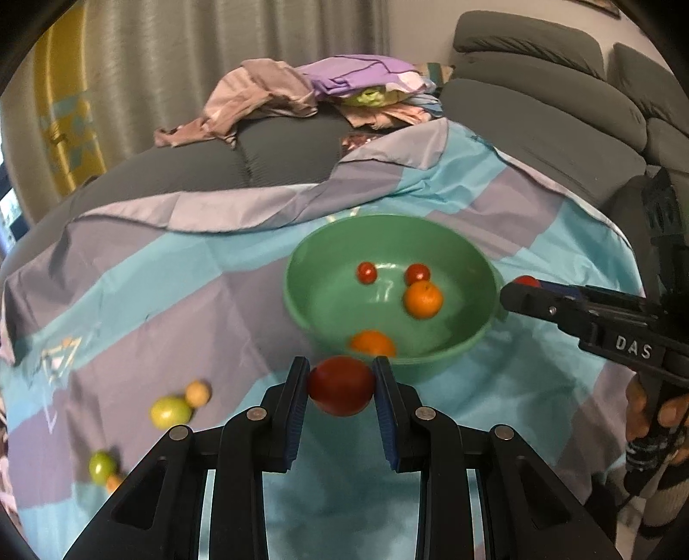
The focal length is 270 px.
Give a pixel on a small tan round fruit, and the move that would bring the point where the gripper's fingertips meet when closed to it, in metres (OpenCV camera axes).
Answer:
[198, 393], offset (-0.142, 0.061, 0.090)

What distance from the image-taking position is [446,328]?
274 mm

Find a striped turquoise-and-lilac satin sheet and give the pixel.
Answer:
(181, 293)

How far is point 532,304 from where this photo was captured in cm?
12.5

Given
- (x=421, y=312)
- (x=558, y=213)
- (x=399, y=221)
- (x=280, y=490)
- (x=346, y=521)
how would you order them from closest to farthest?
(x=346, y=521) → (x=280, y=490) → (x=421, y=312) → (x=399, y=221) → (x=558, y=213)

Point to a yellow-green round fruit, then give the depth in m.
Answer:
[170,412], 0.196 m

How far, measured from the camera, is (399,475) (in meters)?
0.173

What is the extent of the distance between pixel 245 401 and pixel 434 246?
270 millimetres

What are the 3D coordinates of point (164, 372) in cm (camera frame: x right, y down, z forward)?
(-20.8, 8.9, 24.8)

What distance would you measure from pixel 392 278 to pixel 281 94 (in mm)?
451

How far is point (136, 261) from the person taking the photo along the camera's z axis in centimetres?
39.5

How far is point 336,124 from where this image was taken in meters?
0.547

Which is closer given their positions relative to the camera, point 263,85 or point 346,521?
point 346,521

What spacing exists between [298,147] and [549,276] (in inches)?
22.03

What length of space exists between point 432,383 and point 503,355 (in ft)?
0.290

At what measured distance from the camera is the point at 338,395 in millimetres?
103

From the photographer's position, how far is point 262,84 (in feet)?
1.374

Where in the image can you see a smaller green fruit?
(102, 468)

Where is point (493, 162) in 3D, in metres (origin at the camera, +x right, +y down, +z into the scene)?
(0.356, -0.315, 0.498)

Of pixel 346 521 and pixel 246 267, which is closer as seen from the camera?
pixel 346 521

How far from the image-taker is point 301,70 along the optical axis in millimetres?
472
